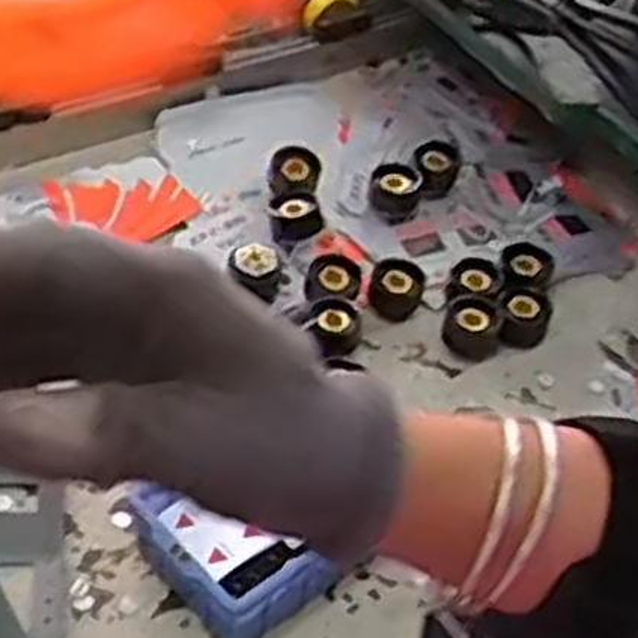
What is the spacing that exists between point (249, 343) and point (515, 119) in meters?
0.732

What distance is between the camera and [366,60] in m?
1.066

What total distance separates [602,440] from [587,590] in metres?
0.047

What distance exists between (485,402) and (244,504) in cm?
51.5

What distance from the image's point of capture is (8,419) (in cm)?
27.3

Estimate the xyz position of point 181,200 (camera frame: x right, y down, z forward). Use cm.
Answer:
(-10.3, -8.8, 88.5)

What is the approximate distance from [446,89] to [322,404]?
76.4 centimetres

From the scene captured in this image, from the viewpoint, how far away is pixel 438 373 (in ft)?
2.673

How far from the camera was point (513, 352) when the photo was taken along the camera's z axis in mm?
823

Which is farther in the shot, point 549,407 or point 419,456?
point 549,407

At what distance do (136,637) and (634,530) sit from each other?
1.154 feet

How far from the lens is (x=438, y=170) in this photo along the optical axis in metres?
0.920

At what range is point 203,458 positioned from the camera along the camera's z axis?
294 mm

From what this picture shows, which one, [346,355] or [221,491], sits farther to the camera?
[346,355]

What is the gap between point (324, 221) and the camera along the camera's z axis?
0.884 m

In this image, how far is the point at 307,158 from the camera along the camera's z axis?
0.901 metres

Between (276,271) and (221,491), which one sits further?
(276,271)

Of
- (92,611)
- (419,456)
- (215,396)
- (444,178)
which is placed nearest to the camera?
(215,396)

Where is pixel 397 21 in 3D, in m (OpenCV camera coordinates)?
(0.067, -0.254, 1.032)

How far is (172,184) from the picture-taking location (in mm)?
884

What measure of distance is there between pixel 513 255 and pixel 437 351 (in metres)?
0.105

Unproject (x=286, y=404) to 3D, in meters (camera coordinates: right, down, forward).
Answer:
(-0.008, 0.022, 0.304)

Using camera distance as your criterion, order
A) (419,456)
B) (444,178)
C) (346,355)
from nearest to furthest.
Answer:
(419,456) → (346,355) → (444,178)
